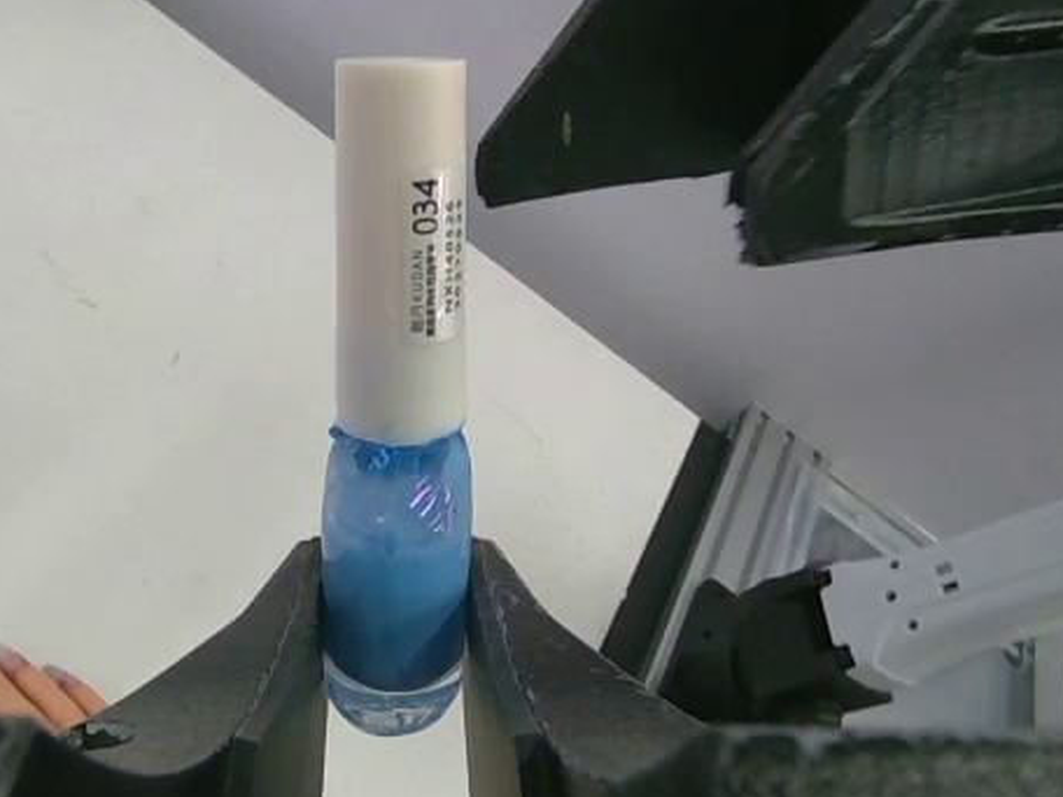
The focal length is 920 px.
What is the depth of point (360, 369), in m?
0.108
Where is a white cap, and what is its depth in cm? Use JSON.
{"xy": [399, 106], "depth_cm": 9.6}
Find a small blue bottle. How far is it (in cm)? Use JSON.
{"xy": [395, 506], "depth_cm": 11.2}
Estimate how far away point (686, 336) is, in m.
0.808
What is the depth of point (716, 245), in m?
0.744
